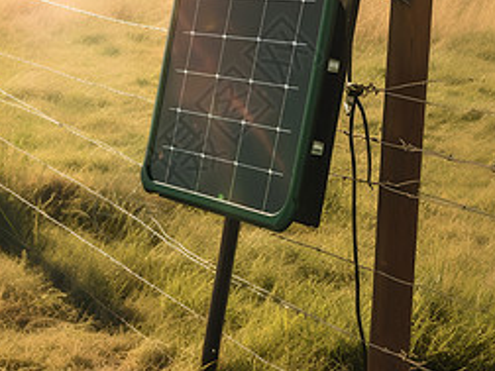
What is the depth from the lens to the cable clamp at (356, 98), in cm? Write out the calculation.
Edge pixels: (345, 93), (377, 93)
Real size parallel to the image plane ≈ 8.9 cm
Size in pixels = 377 − 345 = 32 px
Focal length ≈ 740 px
Depth = focal length × real size / size in pixels = 740 × 8.9 / 32 = 205.8 cm
